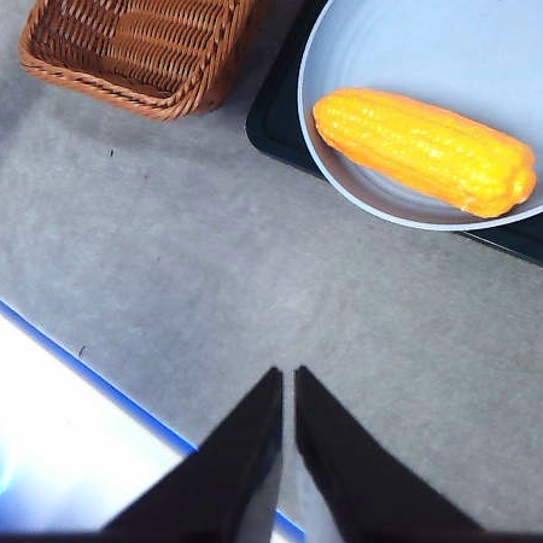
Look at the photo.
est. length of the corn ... 0.13 meters
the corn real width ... 0.04 meters
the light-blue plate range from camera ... 0.31 meters
